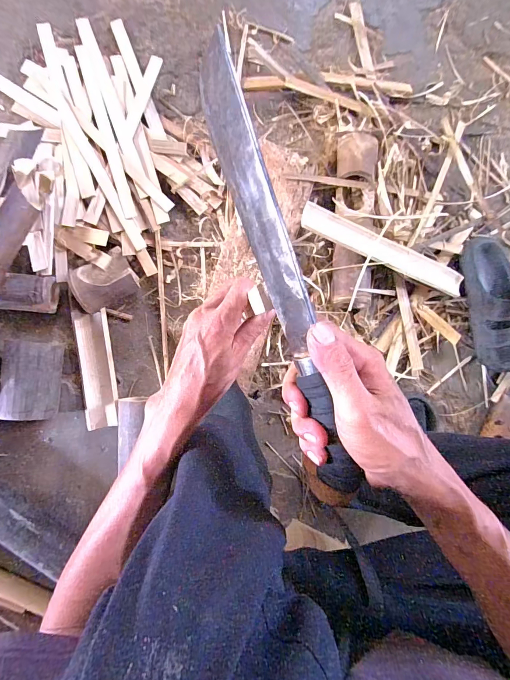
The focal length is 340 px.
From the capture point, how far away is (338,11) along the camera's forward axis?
0.65m

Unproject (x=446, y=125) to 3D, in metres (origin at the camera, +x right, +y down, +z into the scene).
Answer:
(0.370, -0.413, 0.649)

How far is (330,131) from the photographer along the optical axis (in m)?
0.64

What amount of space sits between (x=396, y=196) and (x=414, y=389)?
36.0cm

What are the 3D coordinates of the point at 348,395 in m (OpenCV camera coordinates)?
(0.057, 0.034, 0.205)

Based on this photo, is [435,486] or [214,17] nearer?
[435,486]

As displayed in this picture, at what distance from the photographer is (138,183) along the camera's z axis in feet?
1.95

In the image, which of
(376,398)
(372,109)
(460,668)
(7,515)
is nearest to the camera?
(376,398)

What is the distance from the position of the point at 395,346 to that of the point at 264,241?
0.47 m

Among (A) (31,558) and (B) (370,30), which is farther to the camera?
(B) (370,30)

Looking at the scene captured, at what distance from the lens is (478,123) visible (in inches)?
26.01

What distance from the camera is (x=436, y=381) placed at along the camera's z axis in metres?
0.64

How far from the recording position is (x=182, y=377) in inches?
11.48

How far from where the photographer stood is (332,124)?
2.080ft

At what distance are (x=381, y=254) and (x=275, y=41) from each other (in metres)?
0.47

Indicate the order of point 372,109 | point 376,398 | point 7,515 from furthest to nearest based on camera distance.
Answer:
point 372,109
point 7,515
point 376,398

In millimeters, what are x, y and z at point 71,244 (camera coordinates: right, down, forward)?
(-311, -162, 572)

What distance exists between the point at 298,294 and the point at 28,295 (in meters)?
0.52

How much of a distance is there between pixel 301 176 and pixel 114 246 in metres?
0.35

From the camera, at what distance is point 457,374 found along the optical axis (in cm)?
64.2

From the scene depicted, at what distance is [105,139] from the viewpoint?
1.941 ft

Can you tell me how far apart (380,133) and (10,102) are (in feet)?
2.23

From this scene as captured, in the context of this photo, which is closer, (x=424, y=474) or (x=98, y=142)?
(x=424, y=474)
